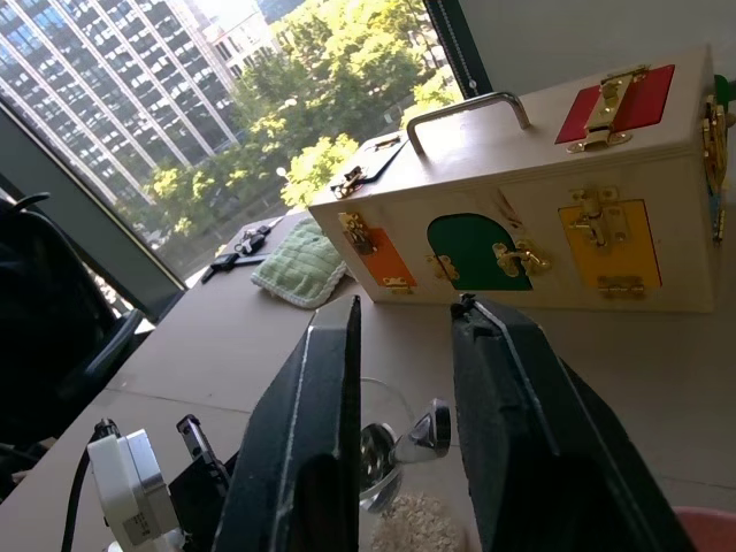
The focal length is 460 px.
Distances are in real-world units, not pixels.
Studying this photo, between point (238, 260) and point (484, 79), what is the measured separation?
1.534ft

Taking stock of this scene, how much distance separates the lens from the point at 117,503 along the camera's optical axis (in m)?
0.206

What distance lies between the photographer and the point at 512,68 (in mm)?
586

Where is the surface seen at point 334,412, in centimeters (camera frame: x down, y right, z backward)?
(1.8, -0.4, -6.2)

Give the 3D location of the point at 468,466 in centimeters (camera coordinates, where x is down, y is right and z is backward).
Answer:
(3.3, 1.8, -7.9)

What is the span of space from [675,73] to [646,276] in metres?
0.123

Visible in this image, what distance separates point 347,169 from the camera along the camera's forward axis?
0.428 meters

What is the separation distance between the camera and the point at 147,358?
0.686 m

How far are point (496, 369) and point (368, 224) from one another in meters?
0.327

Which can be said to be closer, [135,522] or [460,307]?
[460,307]

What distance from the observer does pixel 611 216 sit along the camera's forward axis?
0.269 m

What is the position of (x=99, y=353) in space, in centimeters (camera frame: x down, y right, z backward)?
(13.5, -47.2, -81.1)

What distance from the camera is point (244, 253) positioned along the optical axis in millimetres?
765

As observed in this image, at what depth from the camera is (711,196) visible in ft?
0.852

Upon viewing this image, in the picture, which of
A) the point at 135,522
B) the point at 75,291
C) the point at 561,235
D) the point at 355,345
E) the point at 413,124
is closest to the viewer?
the point at 355,345

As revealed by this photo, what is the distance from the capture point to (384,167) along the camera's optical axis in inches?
15.31

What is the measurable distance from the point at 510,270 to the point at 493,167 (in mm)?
84

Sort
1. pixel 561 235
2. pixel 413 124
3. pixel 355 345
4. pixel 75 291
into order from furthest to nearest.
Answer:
pixel 75 291, pixel 413 124, pixel 561 235, pixel 355 345

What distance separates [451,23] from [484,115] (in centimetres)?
30.8

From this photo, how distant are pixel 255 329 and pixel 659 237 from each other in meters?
0.445

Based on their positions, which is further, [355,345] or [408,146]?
[408,146]

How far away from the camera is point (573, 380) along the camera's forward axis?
0.067 meters

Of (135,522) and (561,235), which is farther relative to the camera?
(561,235)
